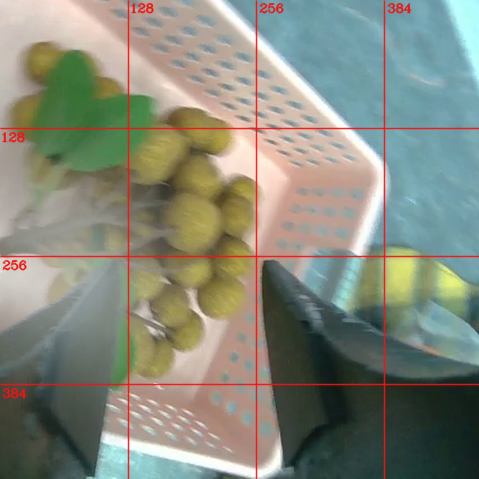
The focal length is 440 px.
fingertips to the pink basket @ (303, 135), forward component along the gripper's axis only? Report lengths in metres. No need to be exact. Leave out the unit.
0.14

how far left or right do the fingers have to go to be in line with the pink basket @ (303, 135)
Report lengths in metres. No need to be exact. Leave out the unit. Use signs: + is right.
+0.07

